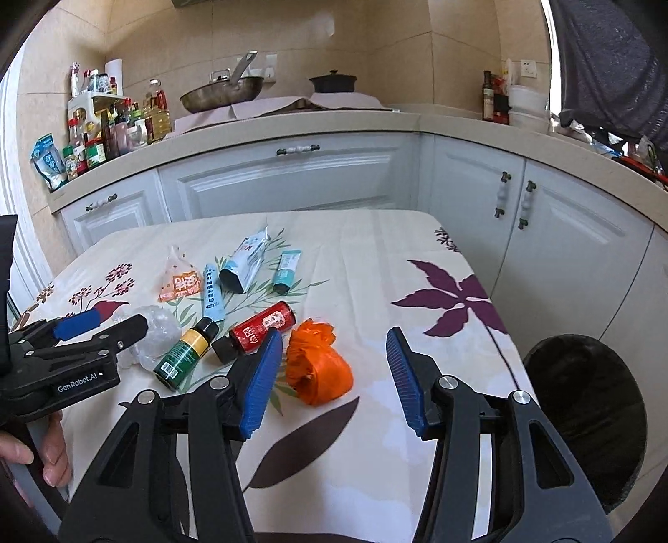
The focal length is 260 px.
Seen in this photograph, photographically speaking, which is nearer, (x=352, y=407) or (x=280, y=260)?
(x=352, y=407)

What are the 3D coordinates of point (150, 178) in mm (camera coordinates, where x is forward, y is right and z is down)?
(523, -486, -241)

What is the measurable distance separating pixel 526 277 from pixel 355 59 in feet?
4.016

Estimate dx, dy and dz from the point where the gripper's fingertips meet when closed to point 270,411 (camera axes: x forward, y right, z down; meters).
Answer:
(0.020, -0.044, 0.058)

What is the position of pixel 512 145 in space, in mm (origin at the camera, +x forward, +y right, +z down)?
(426, 398, -277)

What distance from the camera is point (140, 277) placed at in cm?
29.2

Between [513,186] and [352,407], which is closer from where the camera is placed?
[352,407]

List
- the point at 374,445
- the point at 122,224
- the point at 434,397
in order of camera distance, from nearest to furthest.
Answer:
the point at 434,397 → the point at 374,445 → the point at 122,224

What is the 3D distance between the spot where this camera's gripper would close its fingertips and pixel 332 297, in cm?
11.7

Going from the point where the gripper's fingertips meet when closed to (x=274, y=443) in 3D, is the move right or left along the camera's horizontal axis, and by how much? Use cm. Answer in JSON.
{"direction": "left", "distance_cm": 3.9}

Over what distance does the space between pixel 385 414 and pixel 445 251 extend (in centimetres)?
22.8

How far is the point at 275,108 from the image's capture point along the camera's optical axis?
1.961 feet

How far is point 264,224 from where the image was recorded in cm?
40.3

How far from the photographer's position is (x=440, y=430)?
2.52 inches

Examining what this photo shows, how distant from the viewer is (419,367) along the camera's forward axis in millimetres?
87

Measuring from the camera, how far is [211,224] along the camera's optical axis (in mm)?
423

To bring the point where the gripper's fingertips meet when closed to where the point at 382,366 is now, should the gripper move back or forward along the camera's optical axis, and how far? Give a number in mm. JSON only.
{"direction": "forward", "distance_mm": 48}

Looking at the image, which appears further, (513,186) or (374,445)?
(513,186)

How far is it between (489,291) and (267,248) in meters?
0.619

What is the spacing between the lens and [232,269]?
0.243 metres

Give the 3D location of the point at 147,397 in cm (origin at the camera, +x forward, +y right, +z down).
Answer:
(6.1, -6.2, 4.3)

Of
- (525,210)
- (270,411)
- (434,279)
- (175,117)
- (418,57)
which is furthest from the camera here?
(175,117)

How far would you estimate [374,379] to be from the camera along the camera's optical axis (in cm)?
16.9

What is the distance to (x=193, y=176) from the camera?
0.581 meters

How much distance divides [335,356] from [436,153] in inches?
29.94

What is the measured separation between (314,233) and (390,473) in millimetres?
311

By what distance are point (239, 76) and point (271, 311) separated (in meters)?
0.733
